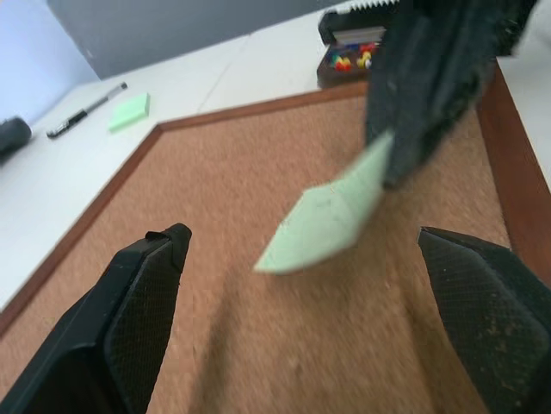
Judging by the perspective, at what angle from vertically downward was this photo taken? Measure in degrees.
52
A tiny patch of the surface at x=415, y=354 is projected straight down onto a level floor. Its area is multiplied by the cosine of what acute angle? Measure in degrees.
1
